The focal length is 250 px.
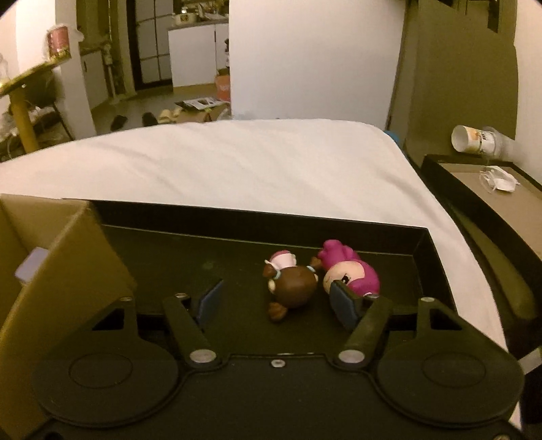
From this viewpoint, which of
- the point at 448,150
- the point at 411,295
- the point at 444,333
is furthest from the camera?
the point at 448,150

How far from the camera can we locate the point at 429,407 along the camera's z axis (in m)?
0.034

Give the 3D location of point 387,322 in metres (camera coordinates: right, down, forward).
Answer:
(0.035, 0.032, 0.072)

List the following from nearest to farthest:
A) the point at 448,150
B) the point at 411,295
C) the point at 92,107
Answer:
the point at 411,295
the point at 448,150
the point at 92,107

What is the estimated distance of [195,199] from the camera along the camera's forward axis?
0.265 metres

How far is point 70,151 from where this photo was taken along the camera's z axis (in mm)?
368

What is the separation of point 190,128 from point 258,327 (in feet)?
1.235

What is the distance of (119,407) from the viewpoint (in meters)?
0.033

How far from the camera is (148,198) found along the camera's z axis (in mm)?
264

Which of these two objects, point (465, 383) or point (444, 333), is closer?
point (465, 383)

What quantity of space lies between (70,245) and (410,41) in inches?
51.95

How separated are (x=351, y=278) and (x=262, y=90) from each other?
3.996ft

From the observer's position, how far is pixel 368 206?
253 mm

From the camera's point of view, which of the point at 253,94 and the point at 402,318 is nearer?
the point at 402,318

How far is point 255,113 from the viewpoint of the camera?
48.27 inches

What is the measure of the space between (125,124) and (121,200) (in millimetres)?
1692

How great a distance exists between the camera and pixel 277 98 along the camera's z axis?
116.8 cm

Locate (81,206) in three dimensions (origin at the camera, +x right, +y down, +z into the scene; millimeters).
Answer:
(-109, -9, 107)

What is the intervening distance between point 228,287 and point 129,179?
22.4cm

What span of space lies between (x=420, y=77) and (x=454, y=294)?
17.25 inches

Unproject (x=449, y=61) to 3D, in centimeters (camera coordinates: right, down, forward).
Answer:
(35.6, -34.0, 35.5)

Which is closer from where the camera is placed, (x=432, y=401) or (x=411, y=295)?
(x=432, y=401)

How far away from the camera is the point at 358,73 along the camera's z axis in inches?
41.64
